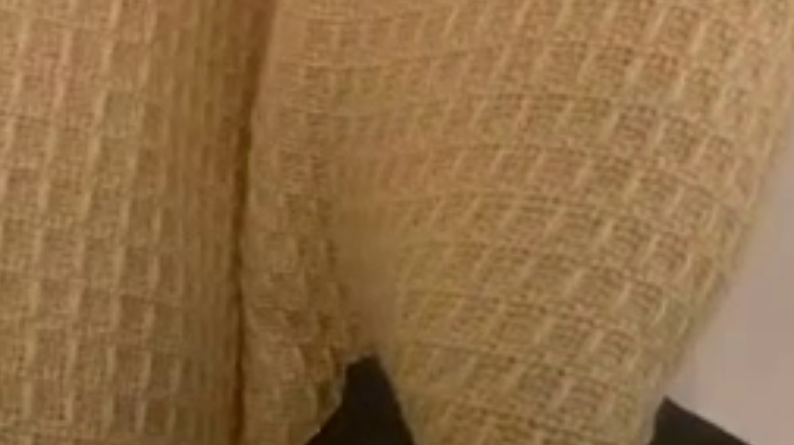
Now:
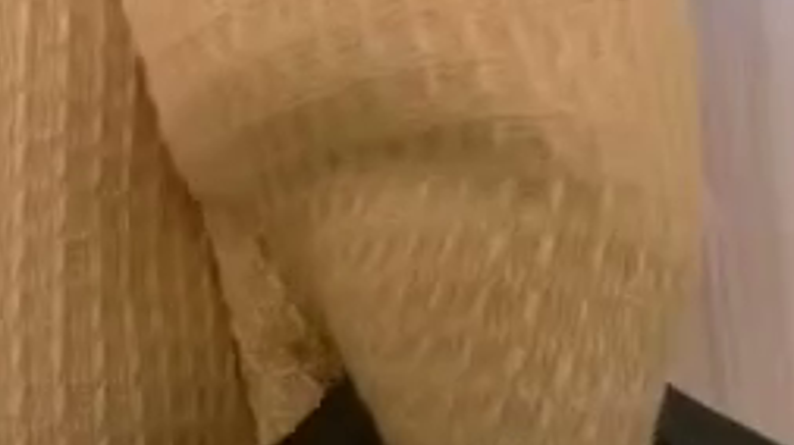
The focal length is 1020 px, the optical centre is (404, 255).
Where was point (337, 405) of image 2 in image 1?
on the gripper
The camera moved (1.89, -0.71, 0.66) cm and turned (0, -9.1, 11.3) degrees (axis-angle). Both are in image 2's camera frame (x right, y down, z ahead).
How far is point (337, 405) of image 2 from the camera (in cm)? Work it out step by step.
In image 1: it moves with the camera, so can't triangulate
Estimated depth ≈ 9.2 cm
